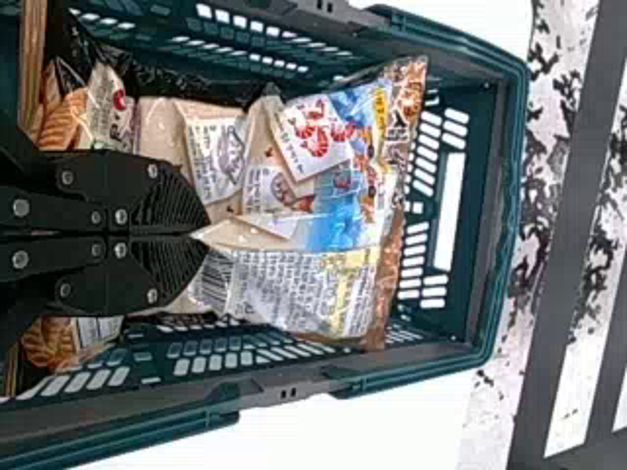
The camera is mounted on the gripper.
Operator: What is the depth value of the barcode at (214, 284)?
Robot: 260 millimetres.
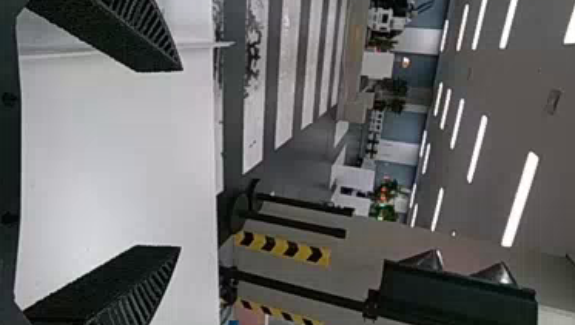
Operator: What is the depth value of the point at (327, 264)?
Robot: 2535 millimetres.
